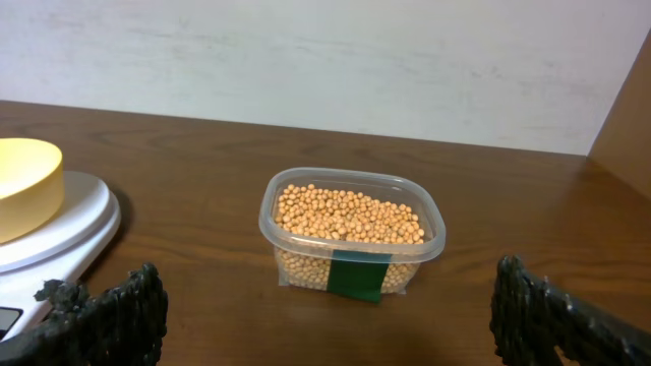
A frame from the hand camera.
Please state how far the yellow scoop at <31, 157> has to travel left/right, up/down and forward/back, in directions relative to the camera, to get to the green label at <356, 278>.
right: 30.2 cm, down: 10.4 cm, back: 3.0 cm

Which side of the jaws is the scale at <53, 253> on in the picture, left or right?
left

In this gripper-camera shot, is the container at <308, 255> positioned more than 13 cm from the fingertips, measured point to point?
yes

